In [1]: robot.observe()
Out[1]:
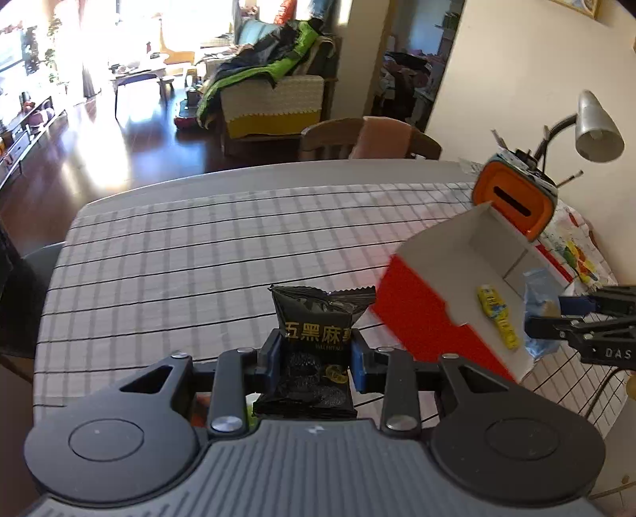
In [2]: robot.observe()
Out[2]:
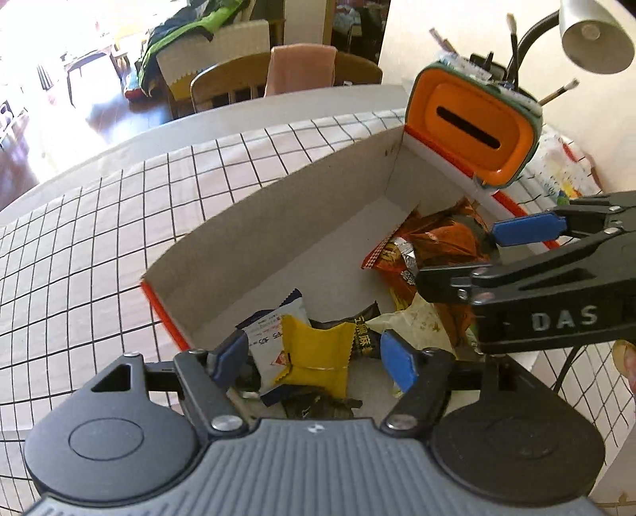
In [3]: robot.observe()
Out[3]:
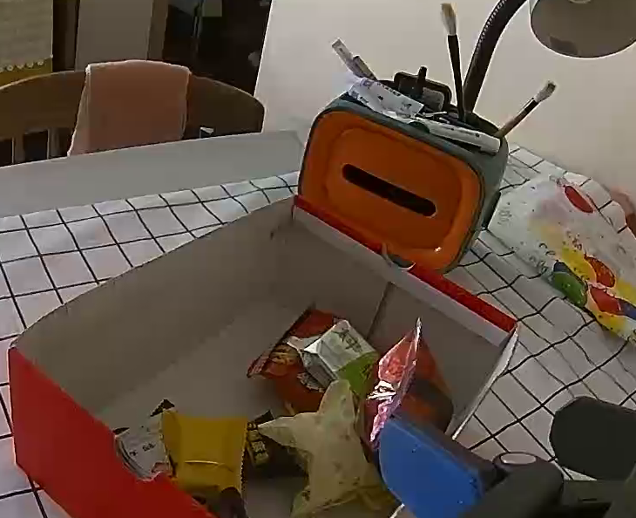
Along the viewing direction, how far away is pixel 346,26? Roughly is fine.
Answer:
1198 millimeters
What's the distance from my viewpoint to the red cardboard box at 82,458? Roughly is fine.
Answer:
319 millimeters
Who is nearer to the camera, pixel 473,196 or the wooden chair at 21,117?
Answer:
Pixel 473,196
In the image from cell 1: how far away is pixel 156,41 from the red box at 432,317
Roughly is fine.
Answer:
4478 millimeters
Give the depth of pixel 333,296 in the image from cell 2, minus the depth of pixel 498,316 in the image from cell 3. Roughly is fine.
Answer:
-184 millimeters
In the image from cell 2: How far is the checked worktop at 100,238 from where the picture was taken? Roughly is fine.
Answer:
299 millimeters
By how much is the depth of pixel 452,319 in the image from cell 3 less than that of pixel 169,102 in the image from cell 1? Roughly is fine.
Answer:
2269 millimeters
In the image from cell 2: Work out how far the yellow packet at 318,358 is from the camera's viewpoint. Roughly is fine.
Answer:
201 millimeters
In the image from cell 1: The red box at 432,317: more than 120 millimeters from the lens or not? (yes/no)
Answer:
Yes
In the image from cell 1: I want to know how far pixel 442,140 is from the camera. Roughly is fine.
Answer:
1167 millimeters
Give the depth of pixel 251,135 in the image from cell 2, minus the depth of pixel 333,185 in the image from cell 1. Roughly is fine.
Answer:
-175 millimeters
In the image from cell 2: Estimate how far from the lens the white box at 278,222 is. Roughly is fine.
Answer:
240 millimeters
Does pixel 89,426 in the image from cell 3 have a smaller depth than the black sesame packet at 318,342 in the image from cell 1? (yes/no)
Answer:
No
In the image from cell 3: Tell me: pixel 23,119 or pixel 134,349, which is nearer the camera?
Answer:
Pixel 134,349
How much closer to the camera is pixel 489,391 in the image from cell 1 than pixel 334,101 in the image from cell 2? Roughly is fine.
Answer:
407 millimeters
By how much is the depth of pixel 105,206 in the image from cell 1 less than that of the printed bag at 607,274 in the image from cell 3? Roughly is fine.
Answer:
277 millimeters
